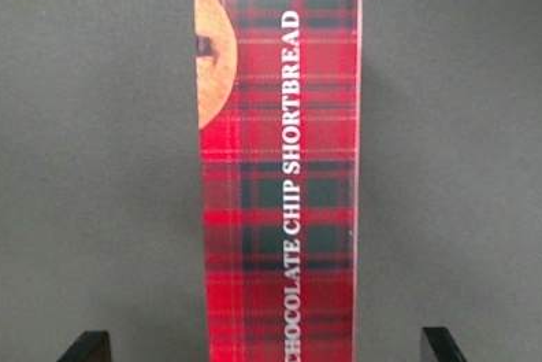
Sideways move to line up with the long narrow plaid carton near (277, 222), please. (in cm) Use a full sentence.
Answer:
Centering the tool tip on the long narrow plaid carton calls for a sideways translation of 0.6 centimetres to the right.
For the long narrow plaid carton, give the up-or-down offset from the gripper's boresight in the wrist image. (in cm) Use a full sentence.
Answer:
The up/down offset of the long narrow plaid carton from the tool axis, in the end effector's frame, is 4.1 centimetres up.
